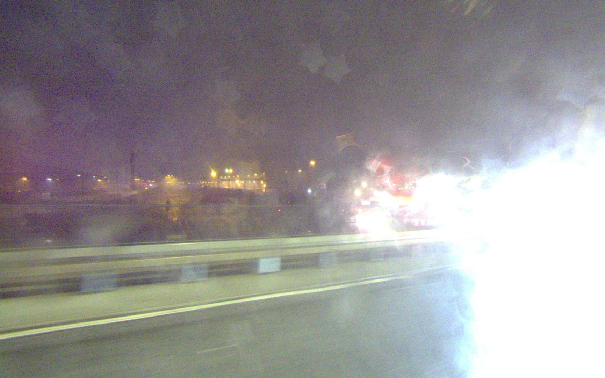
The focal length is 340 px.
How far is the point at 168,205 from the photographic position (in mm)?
7895

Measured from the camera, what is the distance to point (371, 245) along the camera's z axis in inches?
298

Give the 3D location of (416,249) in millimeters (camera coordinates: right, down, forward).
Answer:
(2887, 1474, 8639)

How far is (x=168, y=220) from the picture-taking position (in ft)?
26.0

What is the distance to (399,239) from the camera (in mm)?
7722

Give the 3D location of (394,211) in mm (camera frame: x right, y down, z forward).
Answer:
(3201, 743, 11987)

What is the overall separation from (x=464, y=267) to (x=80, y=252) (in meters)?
7.18

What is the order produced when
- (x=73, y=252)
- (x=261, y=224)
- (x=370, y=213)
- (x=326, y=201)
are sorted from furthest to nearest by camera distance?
(x=370, y=213) → (x=326, y=201) → (x=261, y=224) → (x=73, y=252)

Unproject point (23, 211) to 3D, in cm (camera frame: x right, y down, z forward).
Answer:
(-535, 41, 661)

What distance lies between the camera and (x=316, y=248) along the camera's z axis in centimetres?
642

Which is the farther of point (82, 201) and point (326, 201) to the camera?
point (326, 201)

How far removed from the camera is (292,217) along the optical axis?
972cm

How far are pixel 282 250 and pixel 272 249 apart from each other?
0.57 ft

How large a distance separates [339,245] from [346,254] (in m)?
1.30

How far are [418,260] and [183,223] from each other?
5451 mm

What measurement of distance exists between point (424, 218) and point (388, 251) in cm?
534

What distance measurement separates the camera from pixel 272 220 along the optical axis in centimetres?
921

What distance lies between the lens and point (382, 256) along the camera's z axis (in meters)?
7.78

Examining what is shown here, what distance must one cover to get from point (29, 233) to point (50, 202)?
2.13 feet

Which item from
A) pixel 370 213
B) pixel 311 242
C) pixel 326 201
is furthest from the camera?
pixel 370 213

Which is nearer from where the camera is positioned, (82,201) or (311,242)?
(311,242)

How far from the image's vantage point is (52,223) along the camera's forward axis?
6.75 metres
